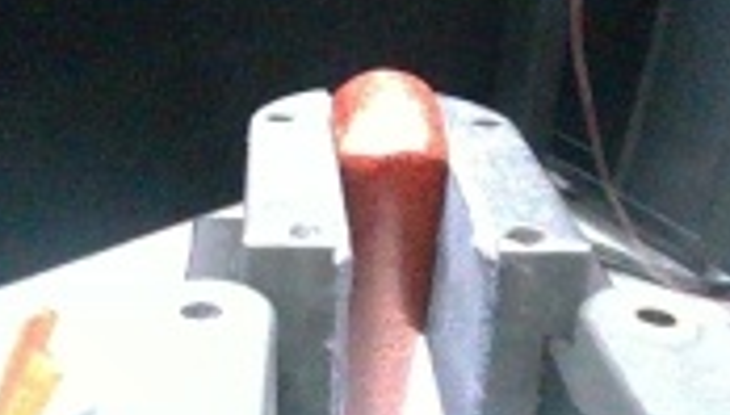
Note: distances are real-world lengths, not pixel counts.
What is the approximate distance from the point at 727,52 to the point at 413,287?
1.554 m

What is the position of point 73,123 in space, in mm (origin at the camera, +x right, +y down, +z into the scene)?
(-396, -113, 1207)

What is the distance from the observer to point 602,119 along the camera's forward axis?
1.698 m

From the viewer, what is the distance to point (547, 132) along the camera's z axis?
68.25 inches

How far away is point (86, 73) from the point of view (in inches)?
46.53

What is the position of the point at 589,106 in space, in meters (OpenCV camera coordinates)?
(0.404, -0.186, 1.688)

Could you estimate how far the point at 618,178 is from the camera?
68.33 inches

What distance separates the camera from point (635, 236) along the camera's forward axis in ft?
5.812

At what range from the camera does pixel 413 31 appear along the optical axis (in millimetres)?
1549

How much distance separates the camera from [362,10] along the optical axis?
1452 mm

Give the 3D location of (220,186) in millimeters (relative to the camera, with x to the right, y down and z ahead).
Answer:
(-230, -34, 1437)

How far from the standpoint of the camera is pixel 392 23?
59.24 inches

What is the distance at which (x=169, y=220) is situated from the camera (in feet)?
4.595
